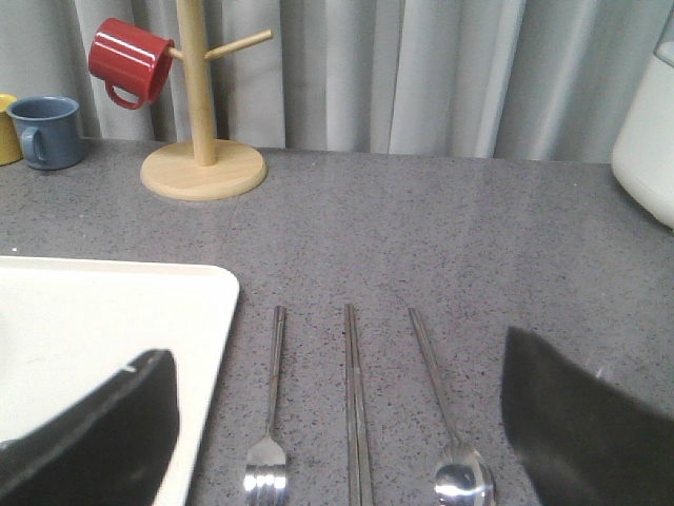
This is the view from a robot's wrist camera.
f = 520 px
Query: If a perception system reported the fork at [265, 479]'s side relative to the gripper in the camera view with left and right swapped by a bug, which side would it report, left or right?
Result: right
Query: Packing a shelf left to right in the order shown in the photo, does the spoon at [464, 480] go in before or after the fork at [265, 479]?
Result: after
